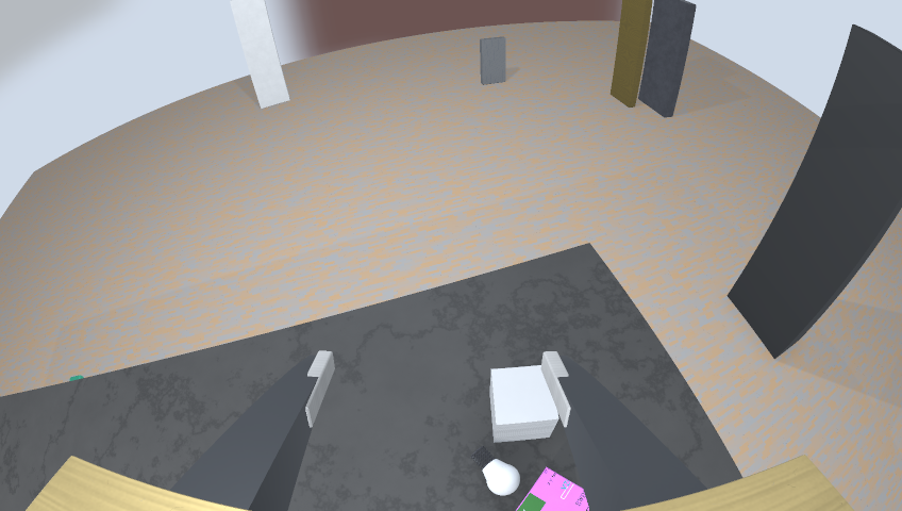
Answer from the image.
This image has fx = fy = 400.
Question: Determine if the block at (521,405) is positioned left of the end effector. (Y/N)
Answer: N

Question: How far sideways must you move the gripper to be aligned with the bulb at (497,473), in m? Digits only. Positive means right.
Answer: +0.047

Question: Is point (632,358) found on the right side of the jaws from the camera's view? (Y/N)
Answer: Y

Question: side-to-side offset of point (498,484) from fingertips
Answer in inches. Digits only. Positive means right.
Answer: +1.9

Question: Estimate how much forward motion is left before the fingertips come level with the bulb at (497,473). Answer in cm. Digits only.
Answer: 13.1

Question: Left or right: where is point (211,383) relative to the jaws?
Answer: left

